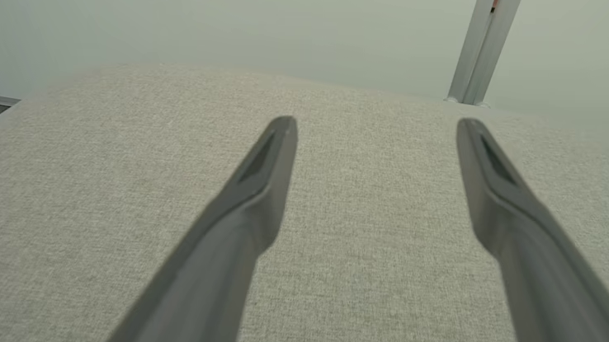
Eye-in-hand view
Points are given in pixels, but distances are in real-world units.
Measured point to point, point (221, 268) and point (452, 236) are 237 millimetres apart.
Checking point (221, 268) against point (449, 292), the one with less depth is point (221, 268).
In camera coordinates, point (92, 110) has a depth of 386 millimetres.
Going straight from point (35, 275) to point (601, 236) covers 372 millimetres.
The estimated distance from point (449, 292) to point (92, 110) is 337 millimetres.
